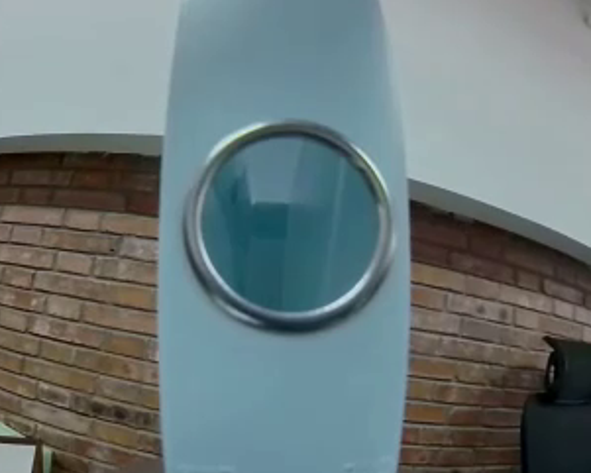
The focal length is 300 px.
Q1. How far away does the spot at pixel (491, 393) sit from the point where this was shot?
A1. The camera is 67.6 centimetres from the spot at pixel (491, 393).

Q2. Give me the range from the camera to the spot at pixel (260, 395).
A2. Depth: 5.3 centimetres.

Q3. Distance of the spot at pixel (511, 193) from the lens?
A3. Roughly 67.7 centimetres from the viewpoint.

Q4. Camera-to-spot at pixel (297, 275) range?
A4. 6.2 centimetres or so.

Q5. Tell me the distance between the spot at pixel (297, 275) and the spot at pixel (254, 246).
A5. 1.1 centimetres

Q6. Estimate the distance from the camera to the light blue folder at (283, 106).
A6. Close to 6.7 centimetres.

Q7. Does the gap between the lens and the spot at pixel (254, 246) exceed 10 centimetres? Yes or no?
A7. No.

